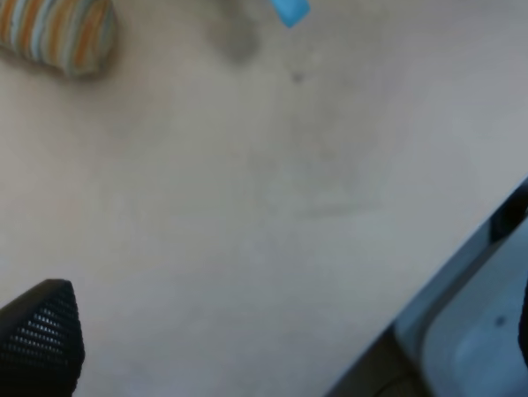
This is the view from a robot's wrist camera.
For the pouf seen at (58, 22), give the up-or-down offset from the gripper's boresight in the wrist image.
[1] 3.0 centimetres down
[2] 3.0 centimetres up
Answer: 2
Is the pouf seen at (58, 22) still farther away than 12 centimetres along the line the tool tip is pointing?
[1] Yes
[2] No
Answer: 1
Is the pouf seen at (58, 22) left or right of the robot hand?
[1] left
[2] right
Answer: 1
